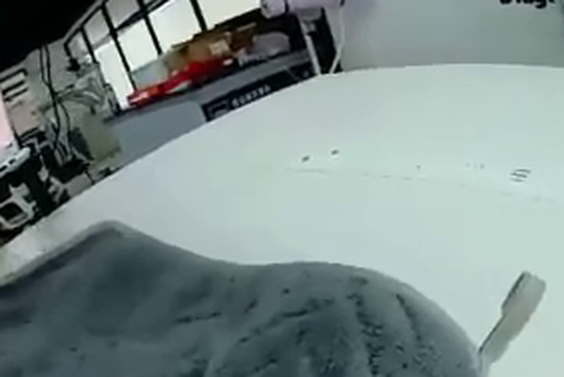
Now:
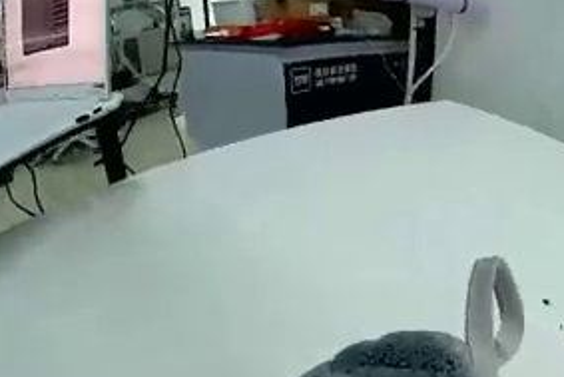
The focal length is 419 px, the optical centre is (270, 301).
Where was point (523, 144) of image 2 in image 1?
[375, 80]
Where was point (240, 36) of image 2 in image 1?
[157, 94]
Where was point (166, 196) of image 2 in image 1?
[88, 212]
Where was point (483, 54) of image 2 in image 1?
[379, 35]
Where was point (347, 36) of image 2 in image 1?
[251, 62]
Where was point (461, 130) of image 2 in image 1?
[319, 91]
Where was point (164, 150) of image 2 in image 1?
hidden
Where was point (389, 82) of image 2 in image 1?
hidden
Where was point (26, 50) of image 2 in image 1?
out of view
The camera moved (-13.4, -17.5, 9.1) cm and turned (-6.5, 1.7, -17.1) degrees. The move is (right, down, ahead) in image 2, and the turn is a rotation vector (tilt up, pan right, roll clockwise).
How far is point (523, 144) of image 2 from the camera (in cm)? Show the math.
Same point in image 1: (375, 80)
Lens distortion: too large to triangulate
Estimated depth ≈ 64.7 cm
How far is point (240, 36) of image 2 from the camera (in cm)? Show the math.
Same point in image 1: (157, 94)
Lens distortion: too large to triangulate
Estimated depth ≈ 193.1 cm
